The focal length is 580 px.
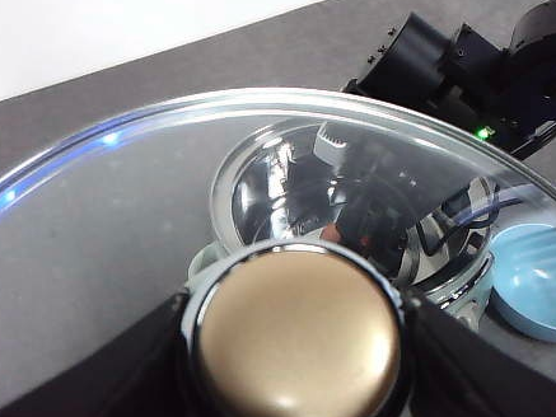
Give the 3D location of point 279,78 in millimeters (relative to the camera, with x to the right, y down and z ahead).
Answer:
(2, -186, 818)

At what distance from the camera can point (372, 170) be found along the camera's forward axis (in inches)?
8.73

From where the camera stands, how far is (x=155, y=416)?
3.98 inches

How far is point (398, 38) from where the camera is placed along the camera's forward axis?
1.204 feet

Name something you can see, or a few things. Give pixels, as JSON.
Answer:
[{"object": "lid", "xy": [70, 226]}]

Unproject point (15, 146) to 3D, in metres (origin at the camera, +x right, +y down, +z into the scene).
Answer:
(-0.339, -0.081, 0.761)

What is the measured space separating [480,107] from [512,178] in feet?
0.65

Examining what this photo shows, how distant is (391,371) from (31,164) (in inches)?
5.09

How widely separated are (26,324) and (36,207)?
38 mm

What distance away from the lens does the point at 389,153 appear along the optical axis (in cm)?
21.3

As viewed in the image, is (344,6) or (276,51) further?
(344,6)

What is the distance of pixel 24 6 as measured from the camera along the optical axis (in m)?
0.76

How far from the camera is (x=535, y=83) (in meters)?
0.36

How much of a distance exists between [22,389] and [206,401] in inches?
4.68

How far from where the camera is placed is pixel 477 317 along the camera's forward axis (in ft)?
1.46

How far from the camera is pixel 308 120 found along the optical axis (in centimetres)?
20.7

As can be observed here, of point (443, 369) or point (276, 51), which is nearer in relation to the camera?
point (443, 369)

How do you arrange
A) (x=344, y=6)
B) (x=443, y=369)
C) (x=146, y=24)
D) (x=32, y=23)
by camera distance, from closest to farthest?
(x=443, y=369)
(x=32, y=23)
(x=146, y=24)
(x=344, y=6)
